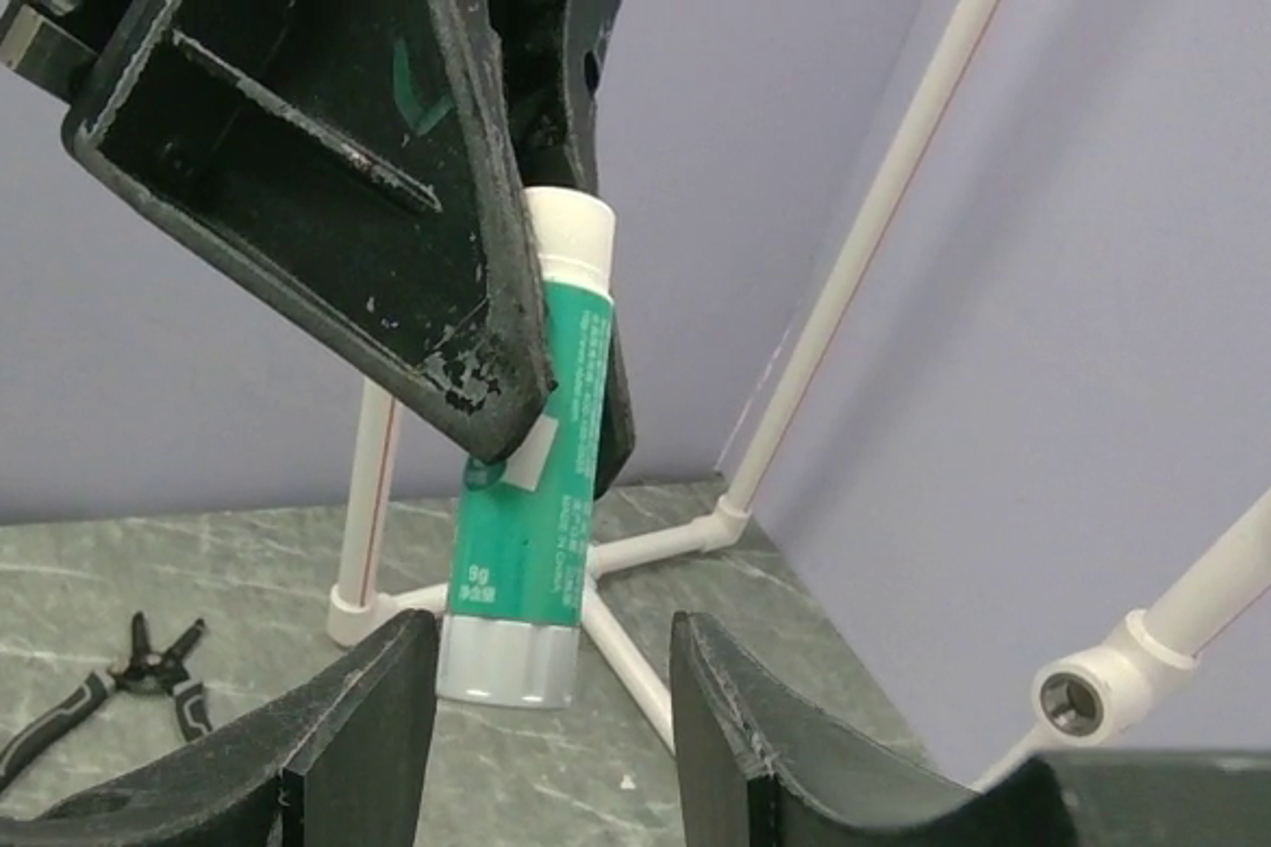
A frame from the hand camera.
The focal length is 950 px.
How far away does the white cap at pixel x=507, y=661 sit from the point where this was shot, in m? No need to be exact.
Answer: Around 0.13m
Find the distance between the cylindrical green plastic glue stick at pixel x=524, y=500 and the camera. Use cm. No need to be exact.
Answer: Around 13cm
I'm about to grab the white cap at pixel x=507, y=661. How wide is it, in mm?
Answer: Around 11mm
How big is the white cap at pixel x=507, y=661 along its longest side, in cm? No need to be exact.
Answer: Around 2cm
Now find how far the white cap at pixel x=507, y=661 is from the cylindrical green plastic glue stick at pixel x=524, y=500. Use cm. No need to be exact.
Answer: Around 2cm
